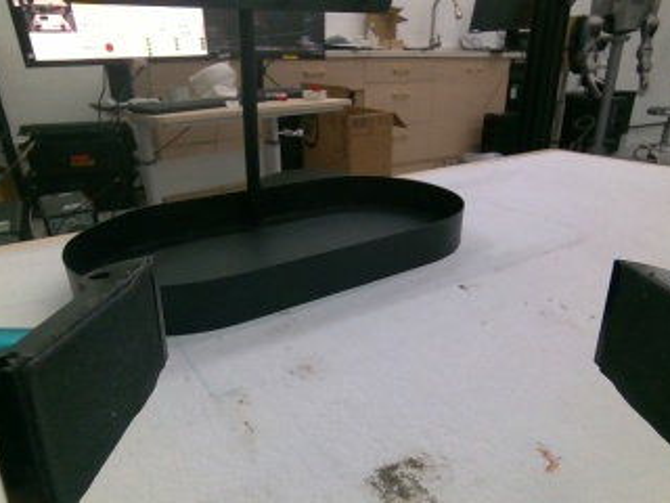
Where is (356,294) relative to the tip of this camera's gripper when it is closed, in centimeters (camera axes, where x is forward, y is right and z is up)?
(17.4, 0.4, -2.0)

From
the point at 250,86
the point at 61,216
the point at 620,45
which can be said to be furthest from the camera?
the point at 620,45

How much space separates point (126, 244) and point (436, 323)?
0.779 ft

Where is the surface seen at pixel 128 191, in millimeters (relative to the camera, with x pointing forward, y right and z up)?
(2615, -1189, 344)

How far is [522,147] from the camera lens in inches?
60.59

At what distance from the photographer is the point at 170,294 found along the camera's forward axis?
9.37 inches

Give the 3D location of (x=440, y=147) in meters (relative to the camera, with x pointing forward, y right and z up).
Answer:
(3.404, 0.792, 0.776)

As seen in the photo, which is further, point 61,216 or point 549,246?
point 61,216

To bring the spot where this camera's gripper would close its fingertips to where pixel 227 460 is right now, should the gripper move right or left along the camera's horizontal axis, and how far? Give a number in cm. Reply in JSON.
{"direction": "left", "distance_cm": 5.0}

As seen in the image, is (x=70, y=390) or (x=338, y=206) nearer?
(x=70, y=390)

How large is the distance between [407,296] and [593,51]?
3908mm

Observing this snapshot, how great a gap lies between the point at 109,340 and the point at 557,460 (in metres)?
0.163

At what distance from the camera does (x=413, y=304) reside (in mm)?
274

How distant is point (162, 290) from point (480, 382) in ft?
0.534

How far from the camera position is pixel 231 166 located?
6.756 feet

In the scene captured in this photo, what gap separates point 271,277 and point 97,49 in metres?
1.556

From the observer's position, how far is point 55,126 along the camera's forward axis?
7.958ft

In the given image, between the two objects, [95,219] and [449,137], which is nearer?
[95,219]

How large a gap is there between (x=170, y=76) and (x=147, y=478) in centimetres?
191.1

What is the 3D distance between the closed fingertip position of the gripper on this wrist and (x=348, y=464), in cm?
8.8

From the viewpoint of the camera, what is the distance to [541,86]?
1.440 metres

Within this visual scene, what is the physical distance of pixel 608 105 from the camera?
10.936 ft

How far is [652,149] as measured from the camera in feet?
12.179

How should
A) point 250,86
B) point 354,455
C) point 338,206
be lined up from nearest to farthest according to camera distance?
point 354,455, point 250,86, point 338,206

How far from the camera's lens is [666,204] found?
0.456 metres

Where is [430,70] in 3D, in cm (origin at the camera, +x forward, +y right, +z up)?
(309.4, 65.0, 123.6)

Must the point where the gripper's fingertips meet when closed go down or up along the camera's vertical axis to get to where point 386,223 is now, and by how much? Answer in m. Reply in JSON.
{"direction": "up", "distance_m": 0.033}
